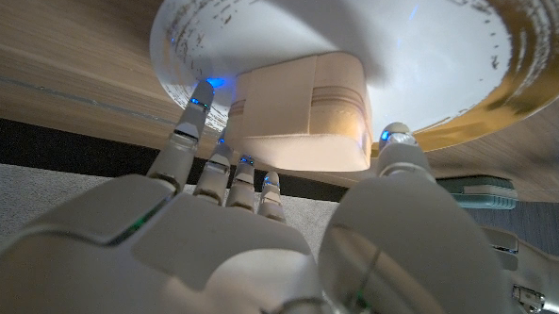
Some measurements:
(1) How far back from the lens is point <274, 122> (inches)? Number only.
Solution: 4.6
(2) Which of point <435, 50> or point <52, 156> is the shorter distance from the camera?
Solution: point <435, 50>
(3) What's the camera depth reading for the gold-rimmed white paper plate at <435, 47> (inches)? Number only.
Solution: 4.3
(4) What's the distance to point <434, 18> from the camera position (inches)? Number only.
Solution: 3.6
